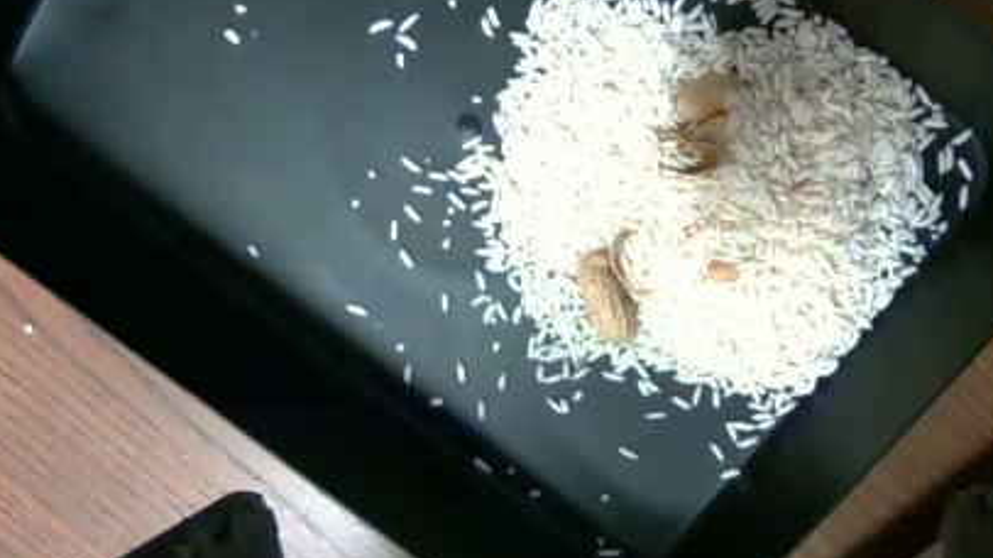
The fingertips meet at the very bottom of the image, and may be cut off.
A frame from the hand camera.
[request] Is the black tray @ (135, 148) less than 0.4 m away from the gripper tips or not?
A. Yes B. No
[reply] A
